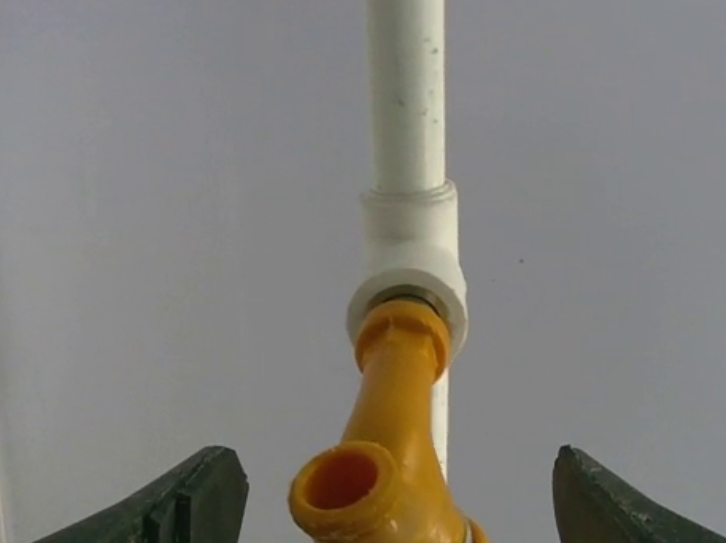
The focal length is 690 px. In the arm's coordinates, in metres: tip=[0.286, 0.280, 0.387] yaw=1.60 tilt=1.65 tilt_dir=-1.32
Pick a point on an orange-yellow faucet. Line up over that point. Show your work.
Orange-yellow faucet: at (374, 510)
Going straight down, the gripper lands at: (394, 446)
Offset right in the picture ≈ 0.027 m (as if seen from straight overhead; perspective puts the point's pixel left of the landing spot)
Offset up in the picture ≈ -0.010 m
Picture right, in the arm's axes = (cos(yaw), sin(yaw)) = (cos(1.60), sin(1.60)) = (-0.029, 1.000)
Picture up, in the arm's axes = (-sin(yaw), cos(yaw)) = (-1.000, -0.029)
Move = offset right × picture right + offset up × picture up = 0.027 × (-0.029, 1.000) + (-0.010) × (-1.000, -0.029) = (0.009, 0.027) m
New position = tip + move = (0.286, 0.280) + (0.009, 0.027) = (0.295, 0.307) m
Length of the move = √(0.009² + 0.027²) = 0.028 m
Lined up already (within 0.02 m)? 0.028 ≥ 0.02, so no
